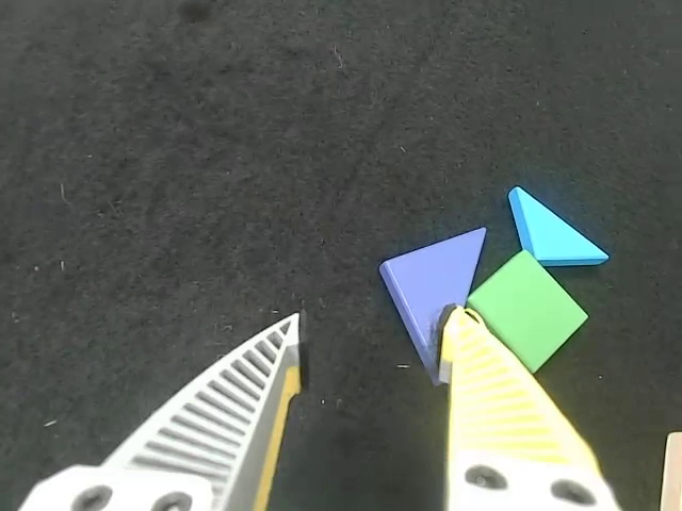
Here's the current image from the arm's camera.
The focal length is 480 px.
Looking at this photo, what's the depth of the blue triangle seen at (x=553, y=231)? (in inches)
Looks like 7.8 inches.

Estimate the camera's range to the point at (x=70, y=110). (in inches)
I'd say 7.5 inches.

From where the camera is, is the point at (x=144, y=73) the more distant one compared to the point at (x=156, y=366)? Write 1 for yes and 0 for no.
1

